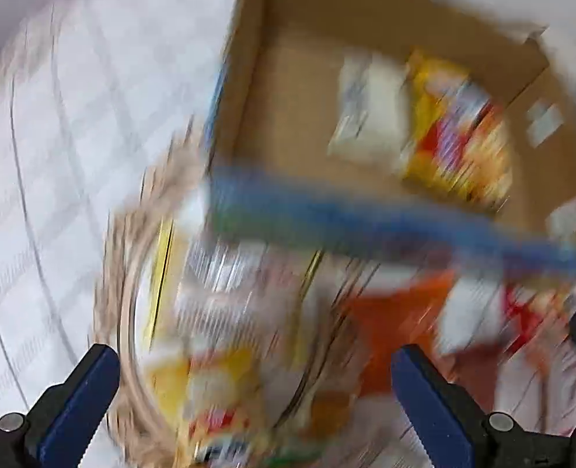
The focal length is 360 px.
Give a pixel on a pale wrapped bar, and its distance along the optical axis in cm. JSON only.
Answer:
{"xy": [368, 106], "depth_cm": 29.9}

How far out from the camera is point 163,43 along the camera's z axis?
1.011ft

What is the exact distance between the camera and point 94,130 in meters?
0.267

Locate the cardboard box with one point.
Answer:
(251,94)

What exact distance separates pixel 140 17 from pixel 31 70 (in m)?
0.135

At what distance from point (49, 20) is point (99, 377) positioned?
1.526 ft

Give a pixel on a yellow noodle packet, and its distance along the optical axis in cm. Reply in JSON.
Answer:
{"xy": [456, 141], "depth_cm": 29.7}

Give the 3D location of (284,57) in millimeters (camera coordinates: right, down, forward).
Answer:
(-1, -174, 324)

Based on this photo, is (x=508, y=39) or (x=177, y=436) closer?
(x=177, y=436)

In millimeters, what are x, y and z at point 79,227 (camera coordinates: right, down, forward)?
(-154, -6, 232)

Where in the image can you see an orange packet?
(391, 322)

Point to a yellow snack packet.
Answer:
(219,395)

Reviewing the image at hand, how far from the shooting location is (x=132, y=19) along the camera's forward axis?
31.7 centimetres

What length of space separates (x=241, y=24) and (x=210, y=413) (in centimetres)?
25.0

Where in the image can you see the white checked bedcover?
(6, 211)

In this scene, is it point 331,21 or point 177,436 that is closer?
point 177,436

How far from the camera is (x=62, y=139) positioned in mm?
257

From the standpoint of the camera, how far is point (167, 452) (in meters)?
0.192

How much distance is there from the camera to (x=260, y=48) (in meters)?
0.321

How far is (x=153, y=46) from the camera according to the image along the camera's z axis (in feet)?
1.000

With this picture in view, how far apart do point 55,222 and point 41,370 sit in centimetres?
11.1

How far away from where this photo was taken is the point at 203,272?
0.226 m
